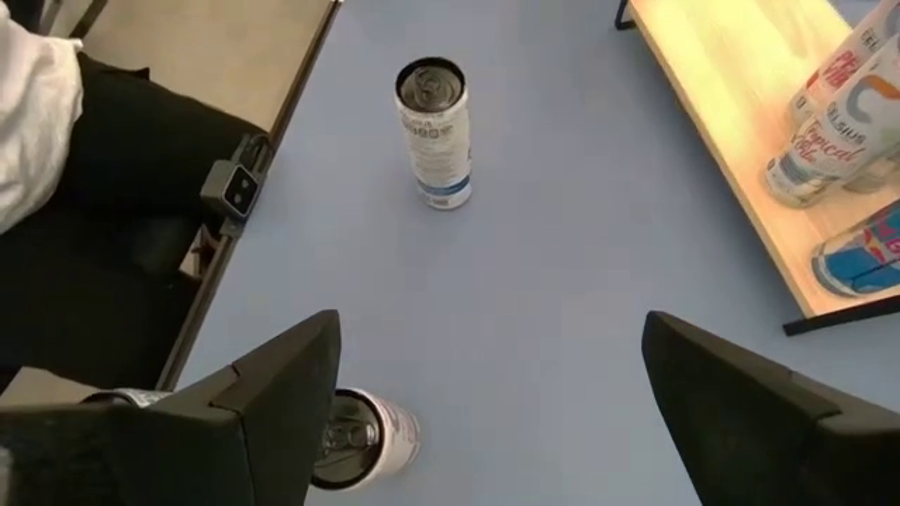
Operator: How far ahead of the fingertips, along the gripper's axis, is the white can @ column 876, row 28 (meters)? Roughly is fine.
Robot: 0.24m
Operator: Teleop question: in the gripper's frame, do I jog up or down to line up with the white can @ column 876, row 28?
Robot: Up
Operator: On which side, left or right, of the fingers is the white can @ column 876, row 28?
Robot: Right
